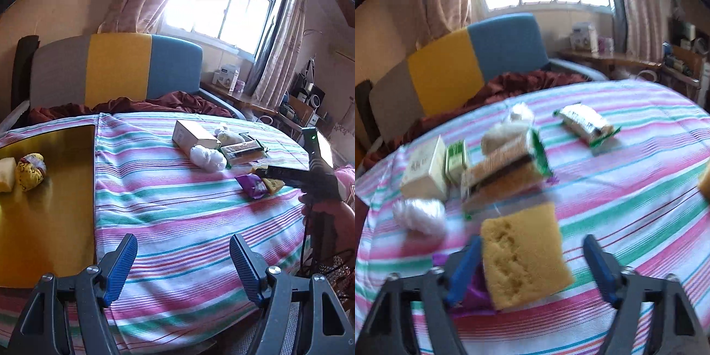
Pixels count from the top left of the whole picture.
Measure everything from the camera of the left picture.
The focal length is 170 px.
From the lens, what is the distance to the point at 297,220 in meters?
0.27

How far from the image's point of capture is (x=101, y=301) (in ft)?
0.18

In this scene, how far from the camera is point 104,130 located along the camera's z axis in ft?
1.24

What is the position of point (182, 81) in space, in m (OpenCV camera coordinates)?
(0.028, -0.638, 0.979)

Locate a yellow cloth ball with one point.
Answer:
(31,172)

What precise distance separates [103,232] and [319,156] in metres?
0.32

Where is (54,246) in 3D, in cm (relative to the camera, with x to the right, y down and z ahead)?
(-15.2, 8.0, 15.3)

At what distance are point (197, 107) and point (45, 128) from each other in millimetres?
672

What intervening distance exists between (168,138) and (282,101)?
1.98 meters

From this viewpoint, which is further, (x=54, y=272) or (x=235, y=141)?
(x=235, y=141)

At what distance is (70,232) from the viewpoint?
172 mm

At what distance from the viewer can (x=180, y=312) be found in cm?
13.1

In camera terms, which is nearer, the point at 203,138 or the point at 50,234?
the point at 50,234

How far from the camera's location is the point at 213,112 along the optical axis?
79.3 cm

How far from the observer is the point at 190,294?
14.7cm

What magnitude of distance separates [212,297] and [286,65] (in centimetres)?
203.1

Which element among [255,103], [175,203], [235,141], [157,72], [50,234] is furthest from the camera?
[255,103]

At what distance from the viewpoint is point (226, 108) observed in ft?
2.83

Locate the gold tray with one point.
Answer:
(37, 232)

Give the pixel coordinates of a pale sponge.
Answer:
(2, 174)
